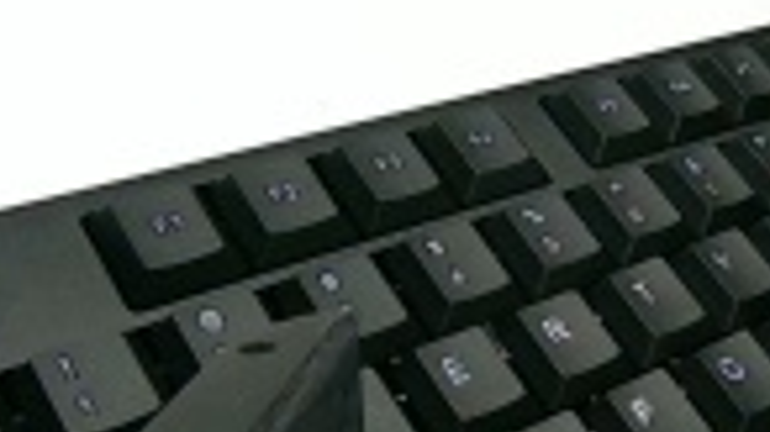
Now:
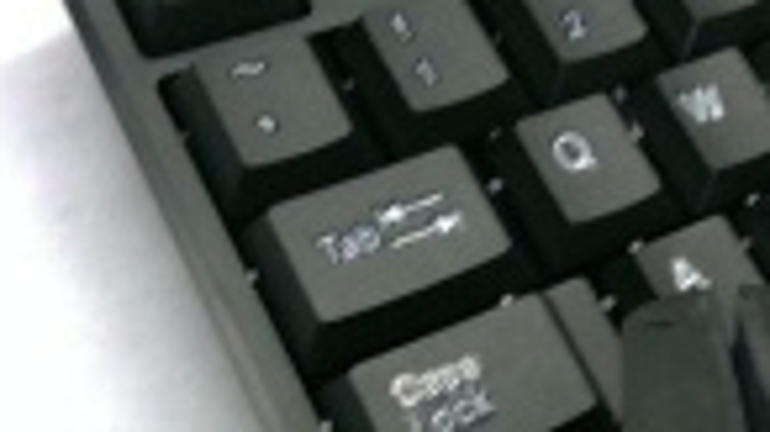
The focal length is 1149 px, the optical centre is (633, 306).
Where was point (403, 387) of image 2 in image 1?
out of view
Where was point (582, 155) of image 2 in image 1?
out of view
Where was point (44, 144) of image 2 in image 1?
out of view
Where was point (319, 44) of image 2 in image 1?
out of view
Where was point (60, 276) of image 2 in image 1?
out of view
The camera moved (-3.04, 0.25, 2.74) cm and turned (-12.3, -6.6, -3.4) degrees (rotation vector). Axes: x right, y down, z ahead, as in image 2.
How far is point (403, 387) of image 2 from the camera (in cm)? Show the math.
Match in image 1: out of view, so can't triangulate
Estimated depth ≈ 11.3 cm
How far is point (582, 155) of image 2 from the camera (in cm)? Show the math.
Match in image 1: out of view, so can't triangulate
Estimated depth ≈ 12.8 cm
